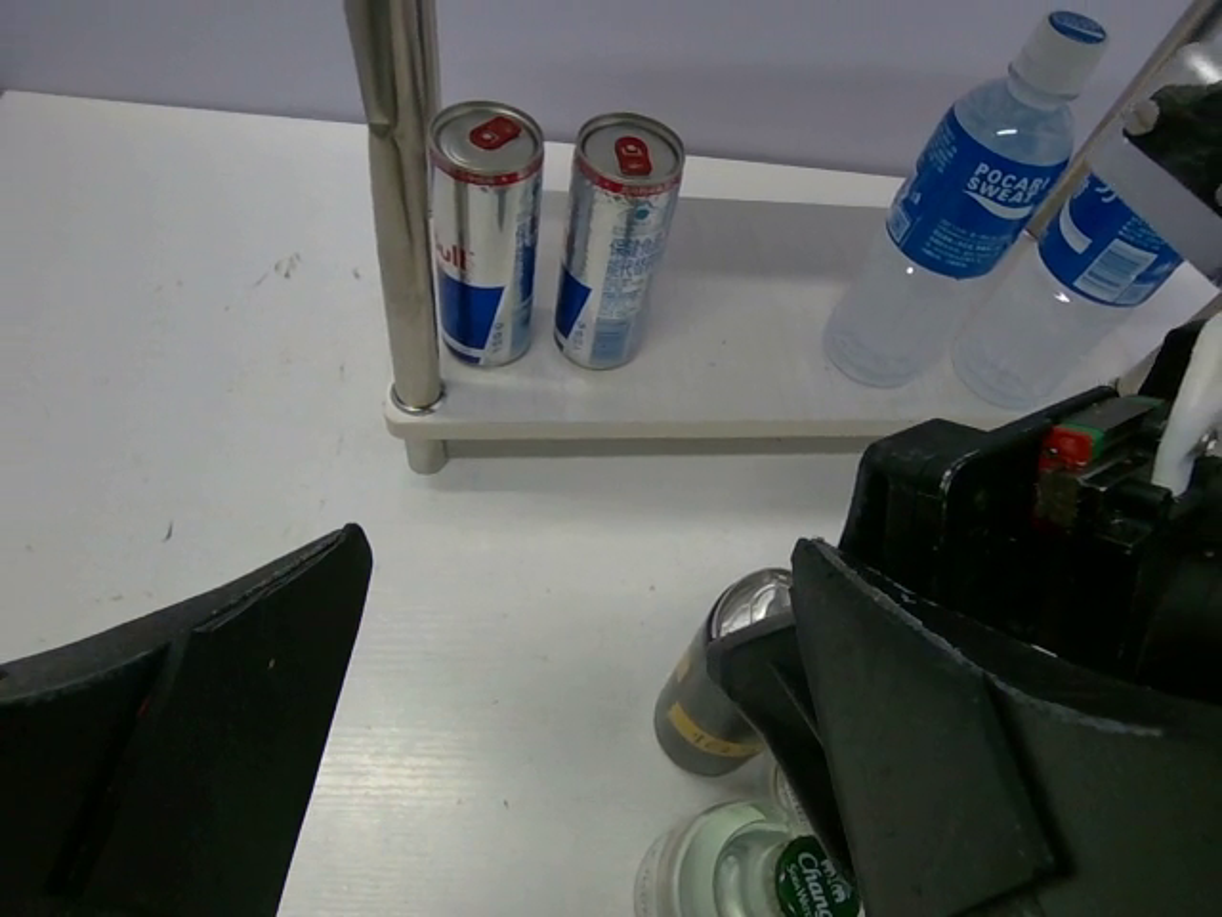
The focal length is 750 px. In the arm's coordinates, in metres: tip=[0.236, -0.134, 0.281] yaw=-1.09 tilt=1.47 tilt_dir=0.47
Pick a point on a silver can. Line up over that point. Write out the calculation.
Silver can: at (625, 157)
Going straight down, the gripper lands at: (503, 791)
Offset right in the image ≈ 0.021 m
Offset up in the image ≈ 0.235 m
Image right, in the arm's axes = (cos(yaw), sin(yaw)) = (cos(-1.09), sin(-1.09)) = (0.462, -0.887)
Image up, in the arm's axes = (-sin(yaw), cos(yaw)) = (0.887, 0.462)
Move = offset right × image right + offset up × image up = 0.021 × (0.462, -0.887) + 0.235 × (0.887, 0.462) = (0.218, 0.090) m
Target = tip + move = (0.236, -0.134) + (0.218, 0.090) = (0.454, -0.044) m
Length of the move = √(0.218² + 0.090²) = 0.236 m
Lined up before moving (within 0.02 m)? 0.236 ≥ 0.02, so no
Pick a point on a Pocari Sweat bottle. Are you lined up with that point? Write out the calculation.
Pocari Sweat bottle: at (995, 157)
Going straight down, the gripper lands at: (503, 791)
Offset right in the image ≈ 0.186 m
Offset up in the image ≈ 0.236 m
Image right, in the arm's axes = (cos(yaw), sin(yaw)) = (cos(-1.09), sin(-1.09)) = (0.462, -0.887)
Image up, in the arm's axes = (-sin(yaw), cos(yaw)) = (0.887, 0.462)
Move = offset right × image right + offset up × image up = 0.186 × (0.462, -0.887) + 0.236 × (0.887, 0.462) = (0.295, -0.056) m
Target = tip + move = (0.236, -0.134) + (0.295, -0.056) = (0.531, -0.190) m
Length of the move = √(0.295² + (-0.056)²) = 0.300 m
Lined up (within 0.02 m)? 0.300 ≥ 0.02, so no
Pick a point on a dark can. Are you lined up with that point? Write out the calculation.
Dark can: at (701, 730)
Going straight down, the gripper lands at: (503, 791)
Offset right in the image ≈ 0.080 m
Offset up in the image ≈ 0.016 m
Image right, in the arm's axes = (cos(yaw), sin(yaw)) = (cos(-1.09), sin(-1.09)) = (0.462, -0.887)
Image up, in the arm's axes = (-sin(yaw), cos(yaw)) = (0.887, 0.462)
Move = offset right × image right + offset up × image up = 0.080 × (0.462, -0.887) + 0.016 × (0.887, 0.462) = (0.051, -0.064) m
Target = tip + move = (0.236, -0.134) + (0.051, -0.064) = (0.287, -0.198) m
Length of the move = √(0.051² + (-0.064)²) = 0.082 m
Lined up (within 0.02 m)? 0.082 ≥ 0.02, so no
